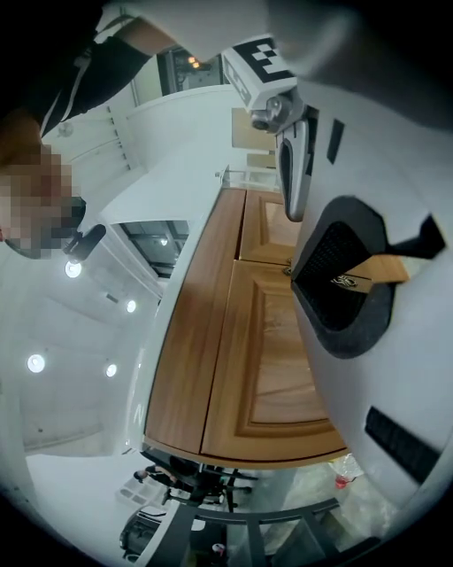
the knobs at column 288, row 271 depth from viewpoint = 0.20 meters
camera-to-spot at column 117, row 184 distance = 1.51 meters
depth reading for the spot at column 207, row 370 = 0.14 meters
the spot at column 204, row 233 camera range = 0.25 meters
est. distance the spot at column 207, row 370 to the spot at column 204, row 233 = 0.23 meters
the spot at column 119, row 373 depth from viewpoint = 3.84 meters
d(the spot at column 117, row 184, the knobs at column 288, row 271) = 2.72 meters
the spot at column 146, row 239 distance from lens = 3.99 meters
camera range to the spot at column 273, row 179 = 1.69 meters
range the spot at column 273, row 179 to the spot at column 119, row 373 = 7.38 meters
